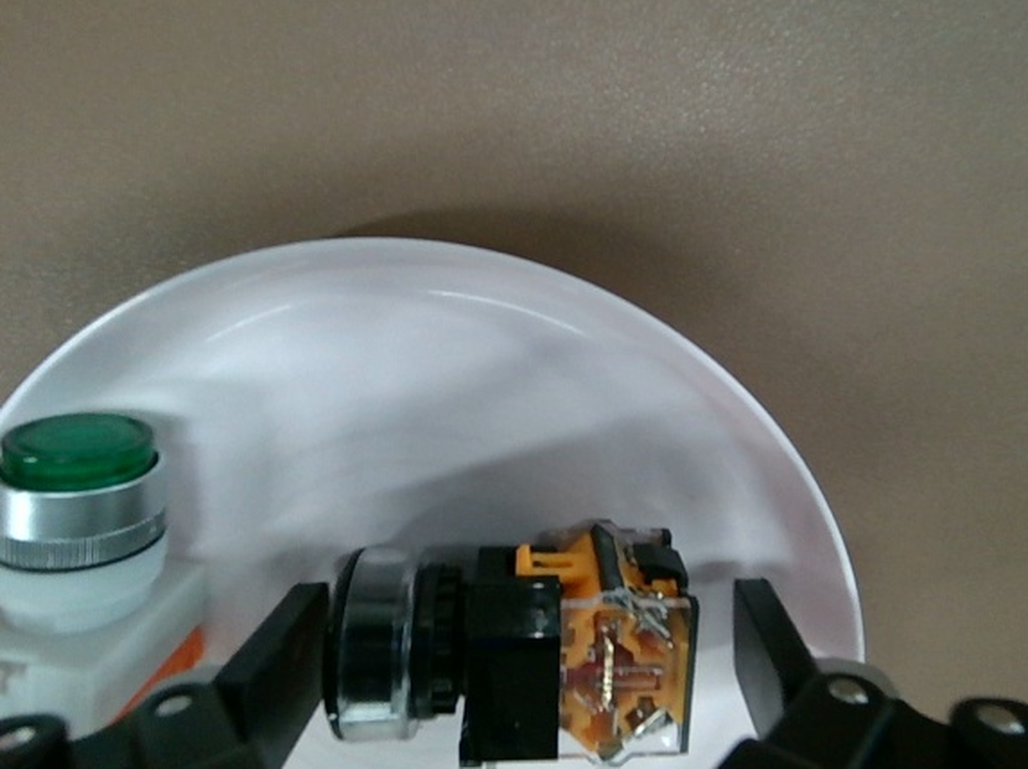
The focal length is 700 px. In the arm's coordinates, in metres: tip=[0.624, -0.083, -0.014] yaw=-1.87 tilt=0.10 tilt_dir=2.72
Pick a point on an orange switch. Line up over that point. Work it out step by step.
Orange switch: at (510, 655)
Where the gripper would land: (532, 594)
Offset right in the picture ≈ -0.001 m
Offset up in the picture ≈ 0.010 m, after correcting for the viewing angle (in raw pixels, the point is below the landing spot)
Picture right, in the arm's axes = (cos(yaw), sin(yaw)) = (cos(-1.87), sin(-1.87)) = (-0.295, -0.956)
Picture up, in the arm's axes = (-sin(yaw), cos(yaw)) = (0.956, -0.295)
Move = offset right × picture right + offset up × picture up = -0.001 × (-0.295, -0.956) + 0.010 × (0.956, -0.295) = (0.010, -0.002) m
New position = tip + move = (0.624, -0.083) + (0.010, -0.002) = (0.634, -0.085) m
Length of the move = √(0.010² + (-0.002)²) = 0.010 m
Lined up to begin with (within 0.02 m)? 0.010 < 0.02, so yes
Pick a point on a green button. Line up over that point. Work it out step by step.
Green button: at (76, 501)
Where the gripper would land: (532, 594)
Offset right in the picture ≈ -0.077 m
Offset up in the picture ≈ 0.041 m
Picture right, in the arm's axes = (cos(yaw), sin(yaw)) = (cos(-1.87), sin(-1.87)) = (-0.295, -0.956)
Picture up, in the arm's axes = (-sin(yaw), cos(yaw)) = (0.956, -0.295)
Move = offset right × picture right + offset up × picture up = -0.077 × (-0.295, -0.956) + 0.041 × (0.956, -0.295) = (0.062, 0.062) m
New position = tip + move = (0.624, -0.083) + (0.062, 0.062) = (0.686, -0.021) m
Length of the move = √(0.062² + 0.062²) = 0.088 m
Lined up to begin with (within 0.02 m)? 0.088 ≥ 0.02, so no
